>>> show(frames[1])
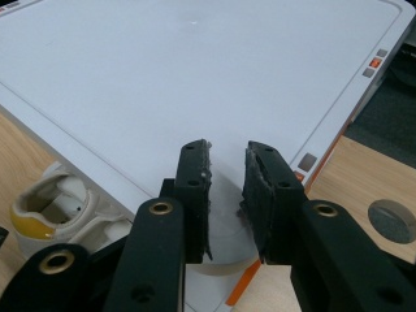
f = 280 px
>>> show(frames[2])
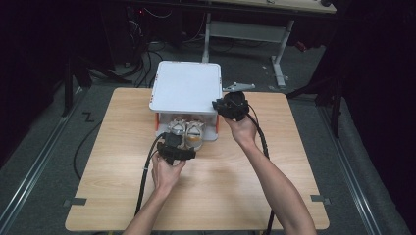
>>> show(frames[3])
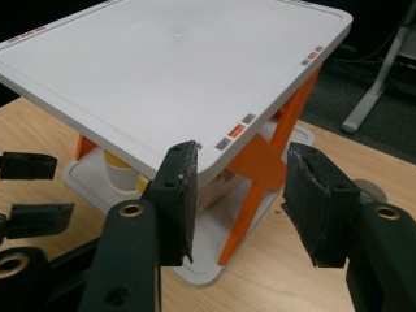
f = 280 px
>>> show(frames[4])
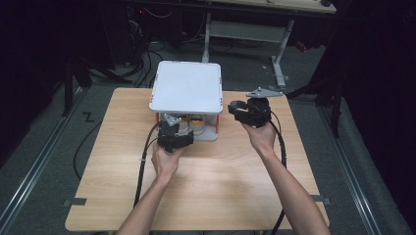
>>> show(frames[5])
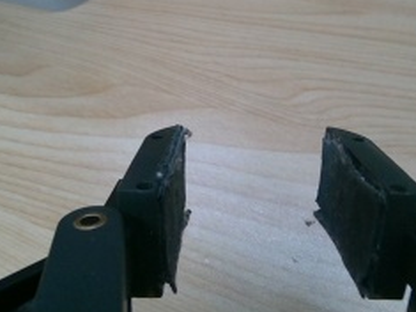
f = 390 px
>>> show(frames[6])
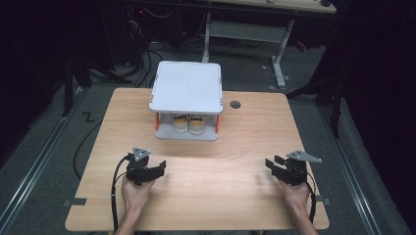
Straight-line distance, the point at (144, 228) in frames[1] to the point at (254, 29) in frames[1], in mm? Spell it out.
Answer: One hundred seventy-four millimetres
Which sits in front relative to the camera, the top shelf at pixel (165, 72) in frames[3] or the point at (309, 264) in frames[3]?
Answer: The top shelf at pixel (165, 72) in frames[3]
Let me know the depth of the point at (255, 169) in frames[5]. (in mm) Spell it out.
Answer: One hundred sixty-eight millimetres
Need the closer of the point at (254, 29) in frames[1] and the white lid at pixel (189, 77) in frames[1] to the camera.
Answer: The white lid at pixel (189, 77) in frames[1]
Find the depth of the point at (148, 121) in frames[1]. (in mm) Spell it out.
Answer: One hundred thirty-six millimetres
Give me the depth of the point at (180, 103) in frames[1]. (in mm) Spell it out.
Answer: One hundred forty-five millimetres
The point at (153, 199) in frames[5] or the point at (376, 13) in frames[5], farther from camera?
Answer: The point at (376, 13) in frames[5]
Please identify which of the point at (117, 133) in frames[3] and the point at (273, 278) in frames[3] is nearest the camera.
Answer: The point at (117, 133) in frames[3]
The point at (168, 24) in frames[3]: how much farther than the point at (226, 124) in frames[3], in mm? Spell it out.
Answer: One hundred four millimetres
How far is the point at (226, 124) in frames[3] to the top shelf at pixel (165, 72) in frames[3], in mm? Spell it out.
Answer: Seventy-seven millimetres
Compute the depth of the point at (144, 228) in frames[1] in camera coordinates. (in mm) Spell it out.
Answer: Sixty-one millimetres
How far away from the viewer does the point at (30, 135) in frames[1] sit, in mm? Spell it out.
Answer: One hundred thirty-two millimetres
